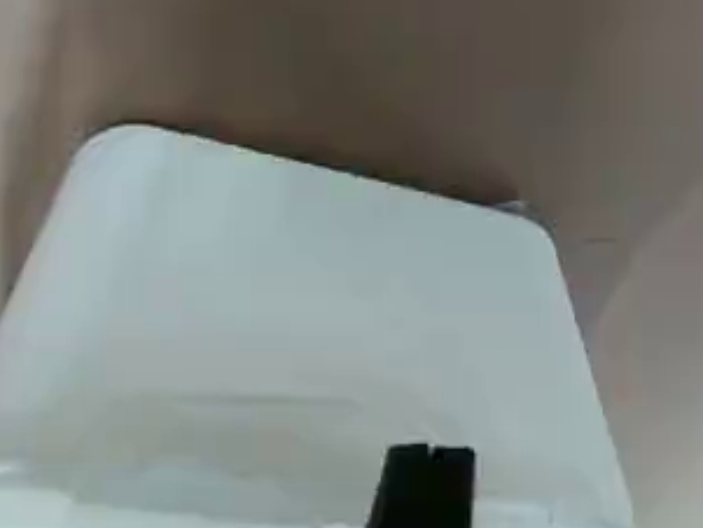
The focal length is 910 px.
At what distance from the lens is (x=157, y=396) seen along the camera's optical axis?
171mm

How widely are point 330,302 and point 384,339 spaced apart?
14 mm

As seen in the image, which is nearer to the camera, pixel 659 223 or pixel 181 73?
pixel 181 73

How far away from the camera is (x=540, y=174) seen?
24.4 centimetres

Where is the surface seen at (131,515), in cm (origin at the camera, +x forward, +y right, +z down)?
(15.4, -3.4, 3.9)

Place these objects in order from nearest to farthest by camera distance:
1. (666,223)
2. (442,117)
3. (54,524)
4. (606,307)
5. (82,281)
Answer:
(54,524)
(82,281)
(442,117)
(666,223)
(606,307)

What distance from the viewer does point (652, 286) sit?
0.28 meters

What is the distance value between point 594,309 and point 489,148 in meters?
0.08

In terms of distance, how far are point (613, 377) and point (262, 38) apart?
17.7 centimetres

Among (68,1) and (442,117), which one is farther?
(442,117)

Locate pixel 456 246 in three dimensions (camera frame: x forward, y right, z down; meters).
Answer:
(0.228, 0.027, -0.005)

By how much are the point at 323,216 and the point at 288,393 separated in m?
0.06

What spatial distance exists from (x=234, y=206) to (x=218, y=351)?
0.04 metres

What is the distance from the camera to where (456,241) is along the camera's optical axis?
0.23m

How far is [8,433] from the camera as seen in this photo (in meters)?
0.16

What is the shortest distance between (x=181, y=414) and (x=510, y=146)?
4.49 inches

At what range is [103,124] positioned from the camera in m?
0.23

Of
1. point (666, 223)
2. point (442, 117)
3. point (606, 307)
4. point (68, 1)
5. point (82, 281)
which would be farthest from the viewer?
point (606, 307)

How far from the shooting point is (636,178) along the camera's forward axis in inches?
9.66

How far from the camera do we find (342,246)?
214 mm

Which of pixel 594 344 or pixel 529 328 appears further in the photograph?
pixel 594 344

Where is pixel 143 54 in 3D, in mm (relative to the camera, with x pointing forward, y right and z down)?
(219, -49, -50)

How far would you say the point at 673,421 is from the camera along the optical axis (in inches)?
13.24
